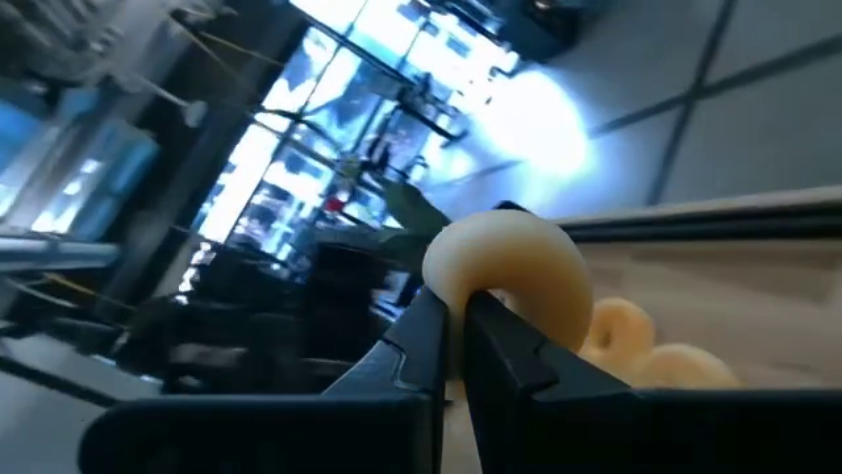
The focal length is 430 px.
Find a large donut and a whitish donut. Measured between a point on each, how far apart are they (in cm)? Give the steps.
Large donut: at (621, 335), depth ≈ 36.0 cm
Whitish donut: at (501, 249), depth ≈ 9.4 cm
Difference in the image plane ≈ 17.4 cm
Depth difference = 36.0 − 9.4 = 26.6 cm
Distance = √(difference in the image plane² + depth difference²) = √(17.4² + 26.6²) = 31.8 cm
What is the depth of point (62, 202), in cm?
317.1
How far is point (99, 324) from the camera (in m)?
3.927
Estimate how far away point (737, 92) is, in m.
1.581
